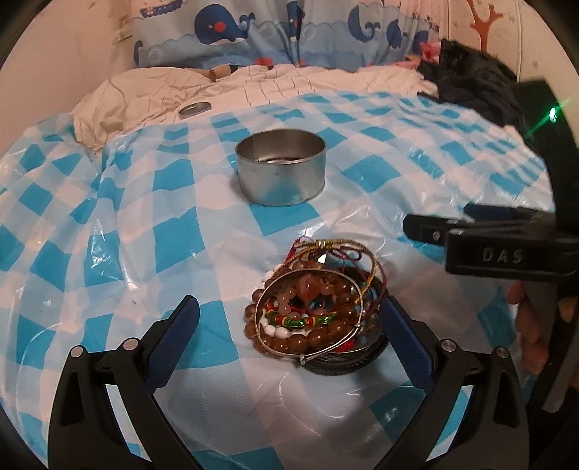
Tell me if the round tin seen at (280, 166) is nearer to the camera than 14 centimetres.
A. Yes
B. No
B. No
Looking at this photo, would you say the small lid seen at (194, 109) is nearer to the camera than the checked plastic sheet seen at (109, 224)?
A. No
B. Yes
A. No
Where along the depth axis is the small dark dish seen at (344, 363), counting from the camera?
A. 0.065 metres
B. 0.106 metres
B. 0.106 metres
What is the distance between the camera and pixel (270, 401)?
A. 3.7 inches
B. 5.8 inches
A. 3.7 inches
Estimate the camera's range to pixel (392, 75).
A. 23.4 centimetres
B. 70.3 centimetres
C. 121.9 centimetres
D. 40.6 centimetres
B. 70.3 centimetres
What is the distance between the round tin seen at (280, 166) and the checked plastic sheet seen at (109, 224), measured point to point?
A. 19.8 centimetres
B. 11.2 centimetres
A. 19.8 centimetres
